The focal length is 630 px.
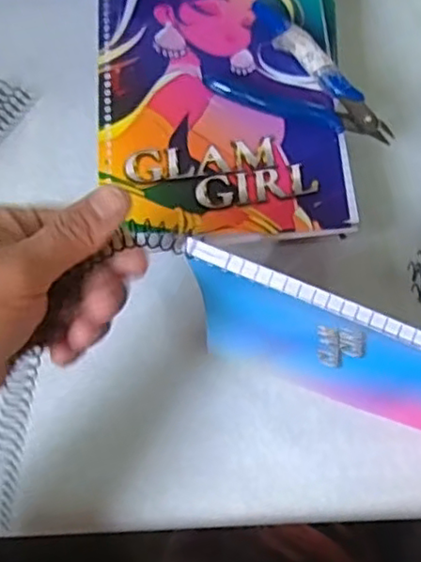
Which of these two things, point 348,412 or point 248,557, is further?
point 248,557

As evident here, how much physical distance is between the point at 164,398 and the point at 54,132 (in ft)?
0.68

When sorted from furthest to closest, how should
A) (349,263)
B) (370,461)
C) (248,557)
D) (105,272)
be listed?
(248,557)
(349,263)
(370,461)
(105,272)

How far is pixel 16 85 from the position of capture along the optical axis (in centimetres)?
48.5

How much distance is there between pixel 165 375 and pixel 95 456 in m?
0.06

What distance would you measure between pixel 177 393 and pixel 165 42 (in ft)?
0.74

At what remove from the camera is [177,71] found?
421 millimetres

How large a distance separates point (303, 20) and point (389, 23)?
3.85 inches

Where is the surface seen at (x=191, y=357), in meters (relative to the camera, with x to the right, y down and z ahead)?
(-0.012, 0.049, 0.400)

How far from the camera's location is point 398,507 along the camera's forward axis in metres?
0.36

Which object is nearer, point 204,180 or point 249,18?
point 204,180

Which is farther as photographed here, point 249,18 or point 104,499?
point 249,18

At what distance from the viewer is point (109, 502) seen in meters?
0.37

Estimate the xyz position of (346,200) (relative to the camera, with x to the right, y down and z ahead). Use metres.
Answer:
(0.082, -0.048, 0.383)

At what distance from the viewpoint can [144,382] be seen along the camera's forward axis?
397 millimetres

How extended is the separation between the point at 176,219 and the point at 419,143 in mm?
195

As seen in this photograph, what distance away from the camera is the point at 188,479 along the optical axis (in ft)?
1.21

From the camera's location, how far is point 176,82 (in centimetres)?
41.8

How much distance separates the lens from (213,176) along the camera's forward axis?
391 mm

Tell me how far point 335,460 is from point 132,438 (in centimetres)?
12.4

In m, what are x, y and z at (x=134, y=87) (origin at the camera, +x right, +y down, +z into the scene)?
(-0.045, -0.118, 0.415)

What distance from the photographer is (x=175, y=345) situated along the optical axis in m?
0.40

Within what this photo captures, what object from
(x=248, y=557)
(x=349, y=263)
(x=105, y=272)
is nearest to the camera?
(x=105, y=272)
